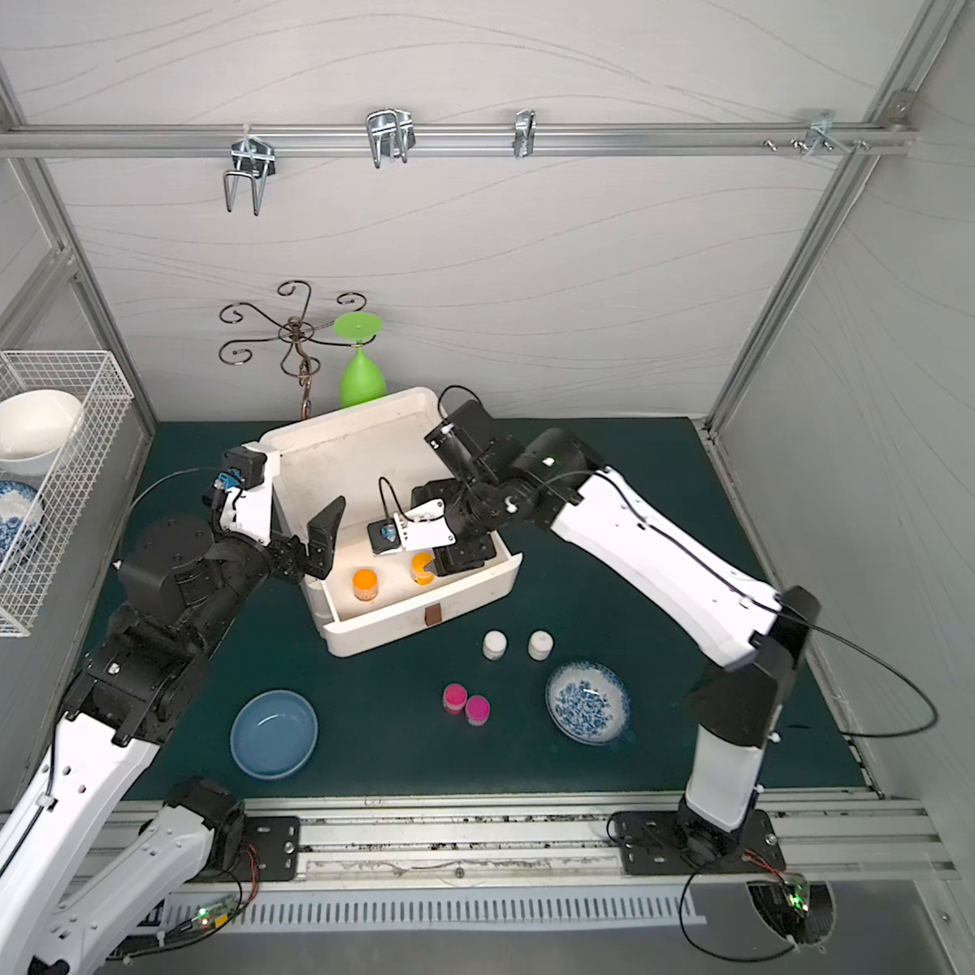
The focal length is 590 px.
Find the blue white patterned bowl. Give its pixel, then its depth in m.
(589, 705), 0.860 m
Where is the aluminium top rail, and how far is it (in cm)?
(890, 136), 80.3 cm
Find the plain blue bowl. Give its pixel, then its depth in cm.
(277, 730), 80.6 cm
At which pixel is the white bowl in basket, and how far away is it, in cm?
(20, 431), 73.4 cm
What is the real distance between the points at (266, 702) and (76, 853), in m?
0.419
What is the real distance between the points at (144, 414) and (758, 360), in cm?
120.7
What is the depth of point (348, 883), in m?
0.730
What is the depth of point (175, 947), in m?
0.679
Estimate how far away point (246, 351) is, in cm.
87.0
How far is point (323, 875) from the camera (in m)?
0.736
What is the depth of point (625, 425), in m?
1.241
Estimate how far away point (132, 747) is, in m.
0.438
